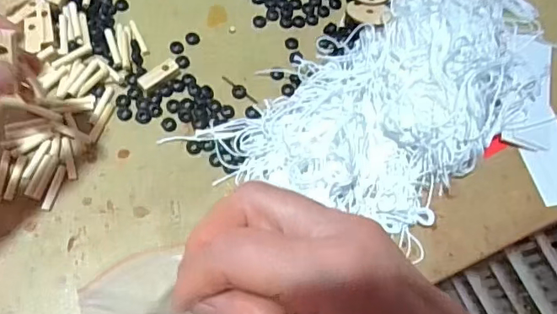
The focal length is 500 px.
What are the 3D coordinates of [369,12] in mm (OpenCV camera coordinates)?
(66, -106, 381)

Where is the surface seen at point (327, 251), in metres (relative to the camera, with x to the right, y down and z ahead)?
(0.017, 0.033, 0.178)

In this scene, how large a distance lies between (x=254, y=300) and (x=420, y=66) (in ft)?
0.691

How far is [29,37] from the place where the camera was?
0.345 metres

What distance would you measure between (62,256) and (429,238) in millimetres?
232

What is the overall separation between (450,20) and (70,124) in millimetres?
261

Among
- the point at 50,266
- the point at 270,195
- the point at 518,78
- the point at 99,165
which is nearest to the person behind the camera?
the point at 270,195

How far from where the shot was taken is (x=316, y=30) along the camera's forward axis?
15.21 inches

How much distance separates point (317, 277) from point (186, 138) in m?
0.193

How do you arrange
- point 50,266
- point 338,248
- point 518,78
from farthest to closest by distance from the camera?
point 518,78 > point 50,266 > point 338,248

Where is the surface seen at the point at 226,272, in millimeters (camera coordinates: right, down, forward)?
(-19, 42, 184)

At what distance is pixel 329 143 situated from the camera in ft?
1.043

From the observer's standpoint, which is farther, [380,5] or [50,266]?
[380,5]

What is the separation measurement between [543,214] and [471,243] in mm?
54

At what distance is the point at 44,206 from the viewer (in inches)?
12.20

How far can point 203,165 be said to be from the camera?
1.108ft

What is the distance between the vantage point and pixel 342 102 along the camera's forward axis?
33.1 cm

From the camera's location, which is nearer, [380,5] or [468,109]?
[468,109]

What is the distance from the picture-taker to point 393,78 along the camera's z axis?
1.138 feet

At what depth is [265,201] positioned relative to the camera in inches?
7.95

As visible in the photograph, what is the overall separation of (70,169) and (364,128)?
0.635 ft

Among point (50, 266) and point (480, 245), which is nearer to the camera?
point (50, 266)

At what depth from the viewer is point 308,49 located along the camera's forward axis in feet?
1.239
